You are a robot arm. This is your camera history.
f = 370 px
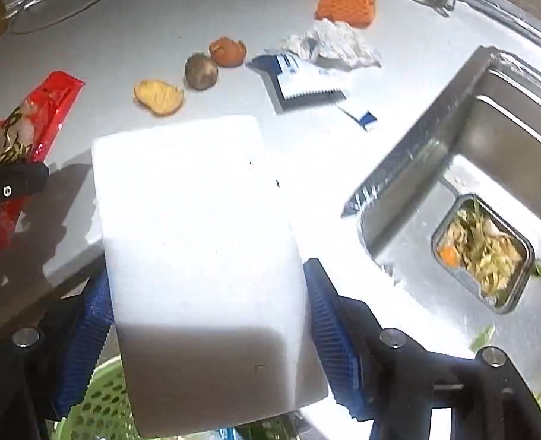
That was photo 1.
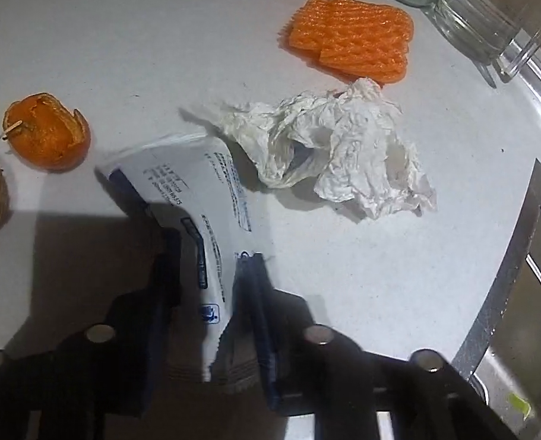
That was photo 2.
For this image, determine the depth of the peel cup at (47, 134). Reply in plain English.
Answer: 116 mm or so.
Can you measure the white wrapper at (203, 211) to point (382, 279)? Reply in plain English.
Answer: roughly 90 mm
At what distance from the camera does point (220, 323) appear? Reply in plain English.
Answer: Depth: 120 mm.
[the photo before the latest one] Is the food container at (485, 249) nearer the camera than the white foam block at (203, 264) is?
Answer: No
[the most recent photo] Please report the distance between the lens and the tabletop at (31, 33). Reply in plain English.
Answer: Close to 157 mm.
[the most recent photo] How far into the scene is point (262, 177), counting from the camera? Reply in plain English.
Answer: It's roughly 149 mm from the lens.
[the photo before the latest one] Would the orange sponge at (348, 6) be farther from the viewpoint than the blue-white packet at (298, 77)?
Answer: Yes
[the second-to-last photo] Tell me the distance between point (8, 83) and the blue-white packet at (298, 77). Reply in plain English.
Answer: 381 mm
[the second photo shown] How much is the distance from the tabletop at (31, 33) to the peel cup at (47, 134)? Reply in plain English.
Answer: 100 mm
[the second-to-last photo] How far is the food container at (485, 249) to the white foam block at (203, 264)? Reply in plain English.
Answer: 505 mm
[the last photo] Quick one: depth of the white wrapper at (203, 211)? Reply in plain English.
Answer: The white wrapper at (203, 211) sits about 115 mm away.
